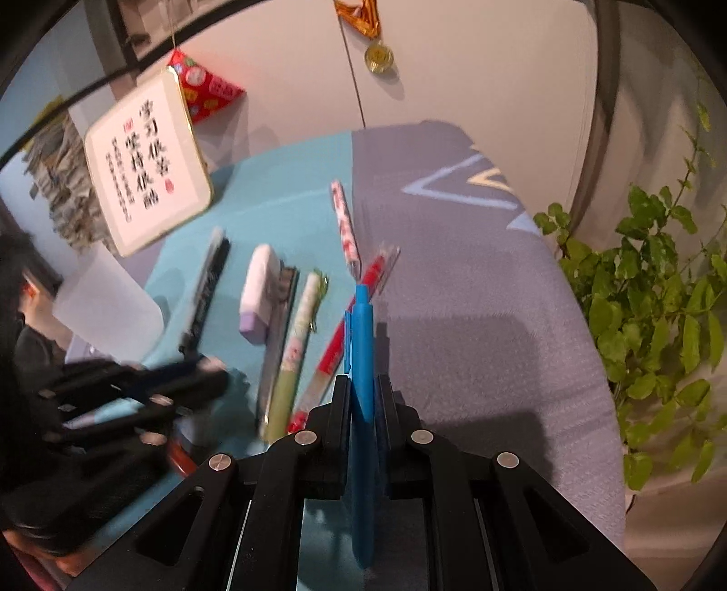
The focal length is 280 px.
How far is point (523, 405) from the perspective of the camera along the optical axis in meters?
0.123

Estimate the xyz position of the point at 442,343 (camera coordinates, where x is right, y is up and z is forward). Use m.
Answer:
(0.047, -0.019, 0.155)

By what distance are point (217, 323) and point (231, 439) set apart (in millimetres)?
93

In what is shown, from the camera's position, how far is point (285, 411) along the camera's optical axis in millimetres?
143

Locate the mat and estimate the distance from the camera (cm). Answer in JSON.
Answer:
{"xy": [477, 328], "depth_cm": 15.6}

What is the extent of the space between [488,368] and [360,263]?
114 millimetres

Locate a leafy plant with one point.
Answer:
(658,328)

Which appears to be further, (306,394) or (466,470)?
(306,394)

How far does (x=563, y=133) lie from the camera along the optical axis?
1.366 ft

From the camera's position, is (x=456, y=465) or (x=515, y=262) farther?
(x=515, y=262)

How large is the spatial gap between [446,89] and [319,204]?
1.383 ft

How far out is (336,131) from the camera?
0.518m

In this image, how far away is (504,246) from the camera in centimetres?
18.7

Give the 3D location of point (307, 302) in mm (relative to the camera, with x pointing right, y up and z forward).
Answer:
(-35, 5, 182)

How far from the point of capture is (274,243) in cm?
23.9

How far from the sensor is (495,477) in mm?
60

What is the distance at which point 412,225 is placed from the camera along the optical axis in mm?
217

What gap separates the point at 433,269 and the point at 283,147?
36.2 centimetres

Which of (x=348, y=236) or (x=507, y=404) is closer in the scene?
(x=507, y=404)

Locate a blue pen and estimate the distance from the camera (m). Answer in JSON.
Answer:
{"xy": [363, 336], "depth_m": 0.134}
